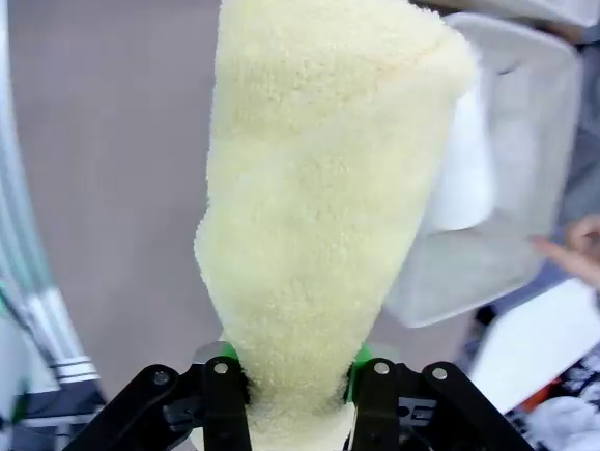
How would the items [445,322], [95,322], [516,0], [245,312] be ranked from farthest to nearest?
[445,322]
[95,322]
[516,0]
[245,312]

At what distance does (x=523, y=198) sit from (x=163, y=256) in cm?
42.0

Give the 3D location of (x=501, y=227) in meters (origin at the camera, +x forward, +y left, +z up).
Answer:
(0.440, -0.261, -0.002)

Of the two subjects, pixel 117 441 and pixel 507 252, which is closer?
pixel 117 441

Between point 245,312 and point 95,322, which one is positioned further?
point 95,322

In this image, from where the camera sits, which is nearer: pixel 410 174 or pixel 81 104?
pixel 410 174

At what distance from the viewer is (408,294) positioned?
324 mm

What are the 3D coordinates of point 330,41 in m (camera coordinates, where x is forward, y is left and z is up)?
(0.080, -0.007, 0.042)

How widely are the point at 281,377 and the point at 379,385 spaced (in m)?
0.032

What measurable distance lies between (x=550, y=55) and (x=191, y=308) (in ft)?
1.600

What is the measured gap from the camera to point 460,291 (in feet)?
1.222

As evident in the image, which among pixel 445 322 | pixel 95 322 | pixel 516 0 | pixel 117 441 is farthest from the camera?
pixel 445 322

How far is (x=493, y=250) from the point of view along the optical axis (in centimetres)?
42.1

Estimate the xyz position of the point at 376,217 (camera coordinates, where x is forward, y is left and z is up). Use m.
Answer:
(0.095, -0.020, 0.002)

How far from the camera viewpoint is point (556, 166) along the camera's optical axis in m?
0.358

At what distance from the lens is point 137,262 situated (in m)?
0.340

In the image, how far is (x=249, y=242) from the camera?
101 mm

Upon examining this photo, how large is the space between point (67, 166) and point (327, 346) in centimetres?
28.4

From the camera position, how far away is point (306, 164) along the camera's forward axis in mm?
91

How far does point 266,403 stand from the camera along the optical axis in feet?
0.398

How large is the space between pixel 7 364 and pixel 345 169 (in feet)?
1.855

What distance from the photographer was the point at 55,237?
299 millimetres

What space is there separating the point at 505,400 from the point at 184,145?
1.044 m
